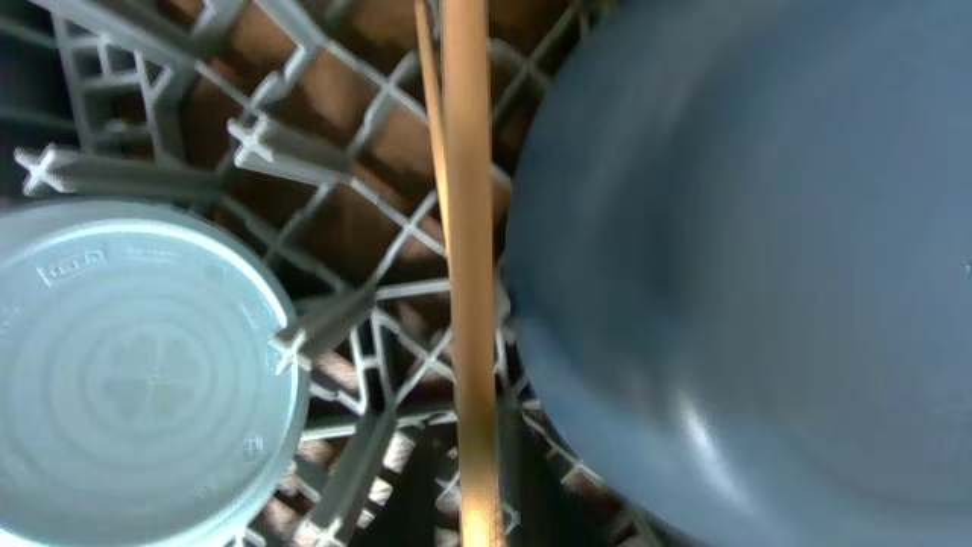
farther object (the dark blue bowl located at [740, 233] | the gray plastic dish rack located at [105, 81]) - The gray plastic dish rack.
